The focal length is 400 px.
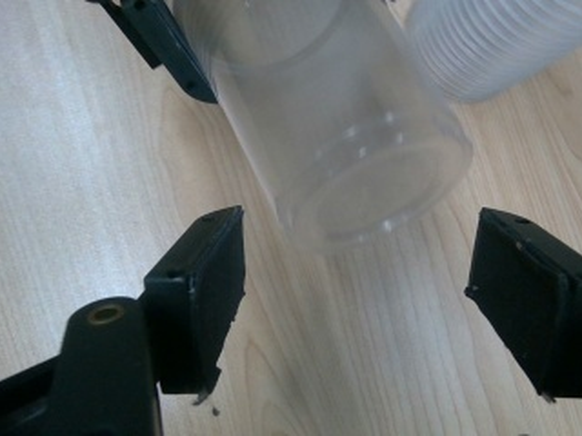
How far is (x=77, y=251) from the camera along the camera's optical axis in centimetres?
18.3

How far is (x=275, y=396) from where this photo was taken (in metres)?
0.19

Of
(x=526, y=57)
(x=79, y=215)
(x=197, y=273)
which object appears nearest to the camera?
(x=197, y=273)

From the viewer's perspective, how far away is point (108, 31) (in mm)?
190

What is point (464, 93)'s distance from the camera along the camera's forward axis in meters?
0.20

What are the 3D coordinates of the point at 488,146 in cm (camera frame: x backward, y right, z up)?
(-21.6, 11.2, 4.1)

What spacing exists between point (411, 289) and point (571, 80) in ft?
0.54

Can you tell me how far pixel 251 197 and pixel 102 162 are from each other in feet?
0.23

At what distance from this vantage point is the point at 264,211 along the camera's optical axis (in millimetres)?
196

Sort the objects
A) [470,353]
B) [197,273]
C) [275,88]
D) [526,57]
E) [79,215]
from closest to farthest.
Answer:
1. [197,273]
2. [275,88]
3. [526,57]
4. [79,215]
5. [470,353]

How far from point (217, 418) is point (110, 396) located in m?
0.15

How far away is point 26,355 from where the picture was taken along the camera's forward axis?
178 mm

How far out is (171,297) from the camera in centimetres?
6.8

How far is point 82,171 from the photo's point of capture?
0.606 ft

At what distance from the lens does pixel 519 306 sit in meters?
0.08

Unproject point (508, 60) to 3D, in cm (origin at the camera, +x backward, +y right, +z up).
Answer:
(-16.7, 9.6, 7.0)

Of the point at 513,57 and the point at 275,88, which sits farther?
the point at 513,57

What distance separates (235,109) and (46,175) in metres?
0.11

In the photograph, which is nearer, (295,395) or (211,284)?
(211,284)

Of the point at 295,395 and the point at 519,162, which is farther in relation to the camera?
the point at 519,162

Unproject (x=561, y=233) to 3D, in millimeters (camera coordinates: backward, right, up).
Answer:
(-221, 159, -9)

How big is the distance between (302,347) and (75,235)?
11.7 cm

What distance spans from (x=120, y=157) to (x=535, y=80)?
23.3 cm
